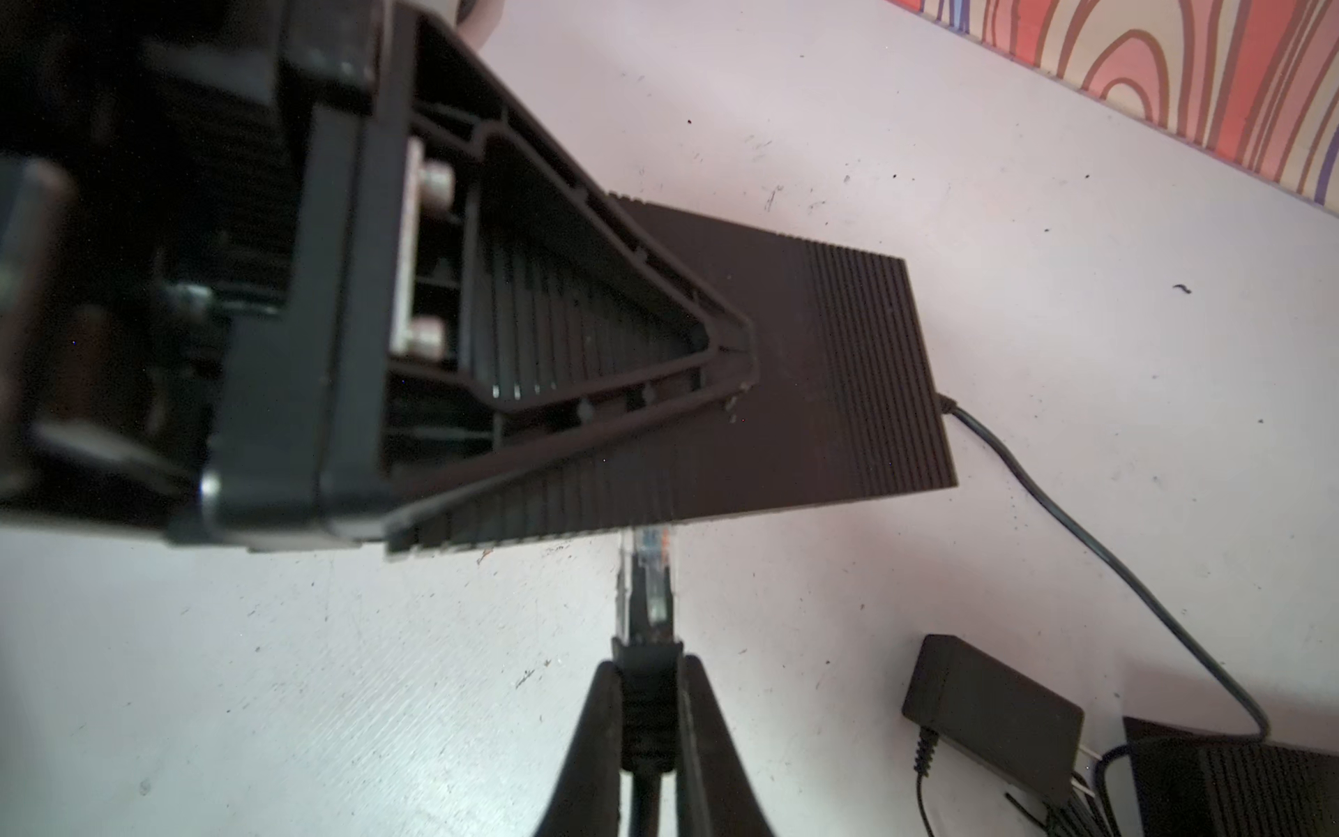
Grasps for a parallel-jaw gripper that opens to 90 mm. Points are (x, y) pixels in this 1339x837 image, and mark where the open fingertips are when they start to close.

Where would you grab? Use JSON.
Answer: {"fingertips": [[966, 799], [976, 628]]}

